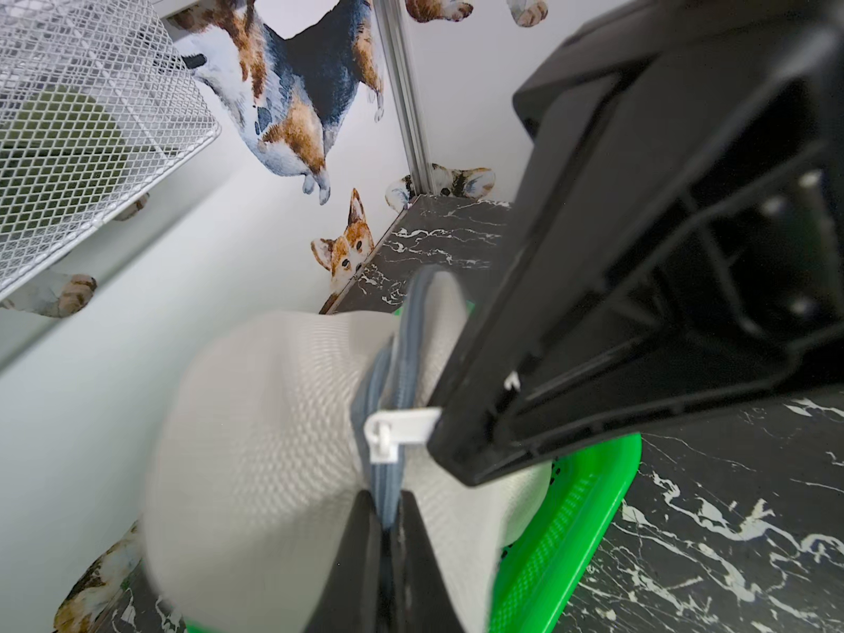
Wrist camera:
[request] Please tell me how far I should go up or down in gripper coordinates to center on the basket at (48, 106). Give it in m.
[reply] up by 0.094
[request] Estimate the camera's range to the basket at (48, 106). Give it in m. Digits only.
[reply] 0.215
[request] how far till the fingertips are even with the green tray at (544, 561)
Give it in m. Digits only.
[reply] 0.096
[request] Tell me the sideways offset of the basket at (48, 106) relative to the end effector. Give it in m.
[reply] left by 0.206
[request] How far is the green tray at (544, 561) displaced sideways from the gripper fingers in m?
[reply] right by 0.119
